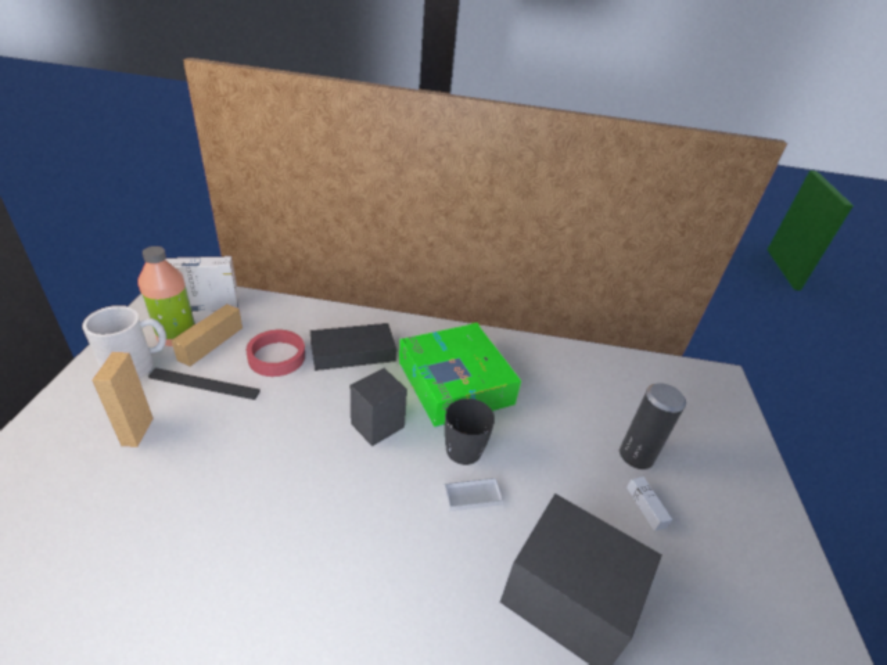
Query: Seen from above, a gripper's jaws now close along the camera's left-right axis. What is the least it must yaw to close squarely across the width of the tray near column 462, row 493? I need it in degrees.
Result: About 74 deg.
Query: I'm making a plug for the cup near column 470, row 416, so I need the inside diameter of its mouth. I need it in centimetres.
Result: About 6.7 centimeters.
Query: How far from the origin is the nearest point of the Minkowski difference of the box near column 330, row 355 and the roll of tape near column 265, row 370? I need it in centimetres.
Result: About 1.1 centimeters.
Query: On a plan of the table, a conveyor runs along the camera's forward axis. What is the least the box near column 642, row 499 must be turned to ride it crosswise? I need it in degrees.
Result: About 74 deg.
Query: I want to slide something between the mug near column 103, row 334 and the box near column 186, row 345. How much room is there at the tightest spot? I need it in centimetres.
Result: About 1.4 centimeters.
